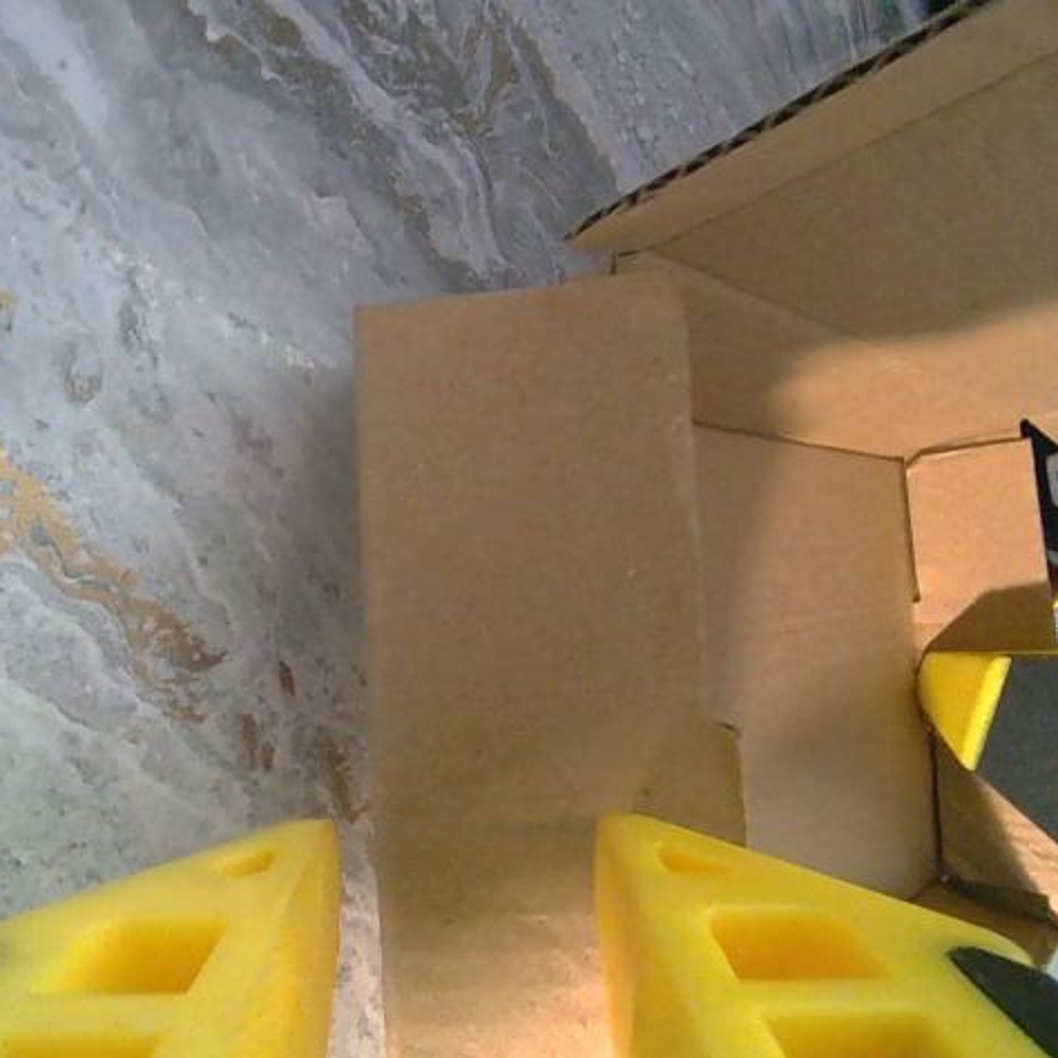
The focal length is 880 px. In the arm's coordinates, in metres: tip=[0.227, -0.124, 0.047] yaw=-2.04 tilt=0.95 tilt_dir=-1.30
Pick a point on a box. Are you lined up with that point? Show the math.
Box: pixel (873, 251)
Going straight down, the gripper lands at: (424, 857)
Error right in the picture ≈ 0.053 m
Error up in the picture ≈ 0.077 m
Picture right, in the arm's axes = (cos(yaw), sin(yaw)) = (cos(-2.04), sin(-2.04)) = (-0.452, -0.892)
Picture up, in the arm's axes = (-sin(yaw), cos(yaw)) = (0.892, -0.452)
Move = error right × picture right + error up × picture up = 0.053 × (-0.452, -0.892) + 0.077 × (0.892, -0.452) = (0.045, -0.082) m
Target = tip + move = (0.227, -0.124) + (0.045, -0.082) = (0.272, -0.206) m
Distance to move = √(0.045² + (-0.082)²) = 0.094 m
Lined up (within 0.02 m)? 0.094 ≥ 0.02, so no
